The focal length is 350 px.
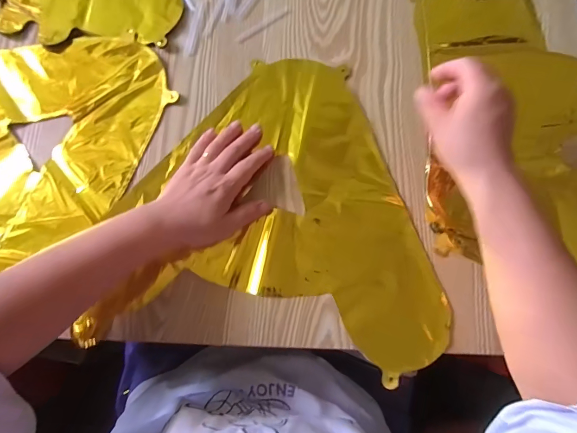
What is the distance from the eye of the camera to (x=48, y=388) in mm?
780

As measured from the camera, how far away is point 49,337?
1.001 ft

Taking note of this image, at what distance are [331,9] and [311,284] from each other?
13.87 inches

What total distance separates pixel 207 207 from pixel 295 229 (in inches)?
3.94

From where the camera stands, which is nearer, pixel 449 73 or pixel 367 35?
pixel 449 73

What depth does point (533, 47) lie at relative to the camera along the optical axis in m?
0.46

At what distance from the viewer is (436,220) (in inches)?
15.80

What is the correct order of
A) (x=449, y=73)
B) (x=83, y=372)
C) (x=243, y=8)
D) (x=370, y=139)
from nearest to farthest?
1. (x=449, y=73)
2. (x=370, y=139)
3. (x=243, y=8)
4. (x=83, y=372)

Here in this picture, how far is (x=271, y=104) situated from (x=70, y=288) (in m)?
0.29

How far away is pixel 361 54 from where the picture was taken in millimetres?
448

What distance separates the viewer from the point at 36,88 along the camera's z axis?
42.7 centimetres

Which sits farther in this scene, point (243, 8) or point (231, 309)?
point (243, 8)

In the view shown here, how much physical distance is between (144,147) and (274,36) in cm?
21.5

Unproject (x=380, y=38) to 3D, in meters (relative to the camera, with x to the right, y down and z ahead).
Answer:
(0.116, -0.225, 0.454)

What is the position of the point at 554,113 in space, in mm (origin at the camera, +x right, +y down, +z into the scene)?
(310, -121, 429)

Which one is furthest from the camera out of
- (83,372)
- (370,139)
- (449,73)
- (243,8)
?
(83,372)

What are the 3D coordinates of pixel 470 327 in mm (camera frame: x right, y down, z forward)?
(189, 116, 380)

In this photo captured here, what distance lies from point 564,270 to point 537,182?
163 millimetres

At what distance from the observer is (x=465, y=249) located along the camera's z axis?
394mm

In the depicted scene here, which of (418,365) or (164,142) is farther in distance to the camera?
(164,142)

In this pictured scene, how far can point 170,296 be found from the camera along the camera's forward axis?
37.7cm

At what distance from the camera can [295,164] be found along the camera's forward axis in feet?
1.35

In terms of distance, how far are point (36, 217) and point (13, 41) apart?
242 millimetres
